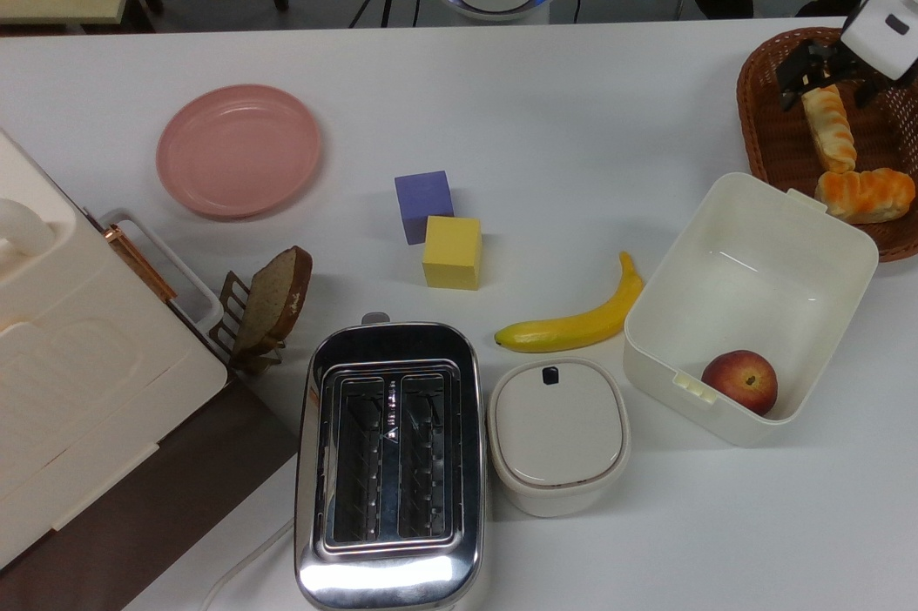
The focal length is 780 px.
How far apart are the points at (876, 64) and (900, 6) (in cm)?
8.6
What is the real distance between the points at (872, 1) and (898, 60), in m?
0.06
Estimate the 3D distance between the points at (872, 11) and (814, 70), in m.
0.14
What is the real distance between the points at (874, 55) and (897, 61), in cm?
2.0
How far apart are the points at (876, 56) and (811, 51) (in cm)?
10.1
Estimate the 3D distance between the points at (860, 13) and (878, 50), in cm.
3.5
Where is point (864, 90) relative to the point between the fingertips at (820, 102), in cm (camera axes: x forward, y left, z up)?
-0.9, -4.6, 1.0
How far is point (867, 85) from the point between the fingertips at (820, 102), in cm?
5.1
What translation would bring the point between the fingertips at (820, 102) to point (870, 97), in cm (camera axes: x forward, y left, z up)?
-1.8, -4.9, 0.1
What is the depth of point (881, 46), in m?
0.67
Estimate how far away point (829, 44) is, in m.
0.78
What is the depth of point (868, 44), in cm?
67.3
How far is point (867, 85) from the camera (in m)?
0.86
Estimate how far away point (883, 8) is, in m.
0.67
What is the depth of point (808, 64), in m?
0.78
